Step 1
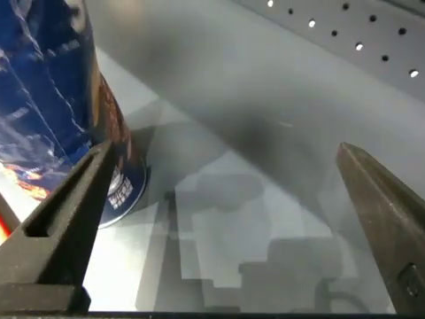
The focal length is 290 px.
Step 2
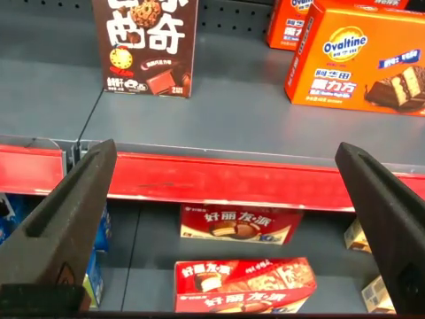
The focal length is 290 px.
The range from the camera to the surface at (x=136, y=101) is 11.6 inches.
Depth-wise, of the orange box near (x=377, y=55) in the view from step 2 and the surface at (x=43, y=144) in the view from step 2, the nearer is the surface at (x=43, y=144) in the view from step 2.
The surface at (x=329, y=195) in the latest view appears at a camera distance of 10.7 inches.
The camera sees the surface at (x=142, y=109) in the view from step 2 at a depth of 11.2 inches.
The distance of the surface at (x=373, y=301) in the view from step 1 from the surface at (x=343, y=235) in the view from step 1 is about 1.5 inches.
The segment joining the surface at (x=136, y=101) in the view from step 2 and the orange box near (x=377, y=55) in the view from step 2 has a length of 9.9 inches.
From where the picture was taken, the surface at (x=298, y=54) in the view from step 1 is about 11.6 inches away.
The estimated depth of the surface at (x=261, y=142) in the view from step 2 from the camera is 10.6 inches.
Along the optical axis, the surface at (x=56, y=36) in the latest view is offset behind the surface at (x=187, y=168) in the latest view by 5.3 inches.
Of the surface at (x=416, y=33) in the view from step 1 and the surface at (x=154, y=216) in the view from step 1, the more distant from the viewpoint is the surface at (x=416, y=33) in the view from step 1.
